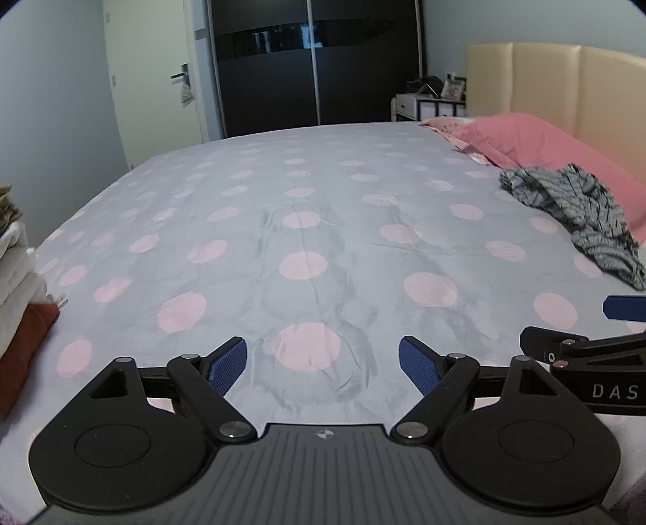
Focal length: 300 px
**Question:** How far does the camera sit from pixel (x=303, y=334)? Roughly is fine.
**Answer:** 32 centimetres.

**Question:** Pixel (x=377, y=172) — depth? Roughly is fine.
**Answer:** 73 centimetres.

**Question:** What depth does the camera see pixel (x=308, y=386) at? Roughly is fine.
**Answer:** 26 centimetres.

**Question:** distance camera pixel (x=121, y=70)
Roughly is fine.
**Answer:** 169 centimetres.

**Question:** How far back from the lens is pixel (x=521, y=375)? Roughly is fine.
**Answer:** 7 centimetres.

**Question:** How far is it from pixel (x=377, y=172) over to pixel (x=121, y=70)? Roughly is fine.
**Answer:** 257 centimetres.

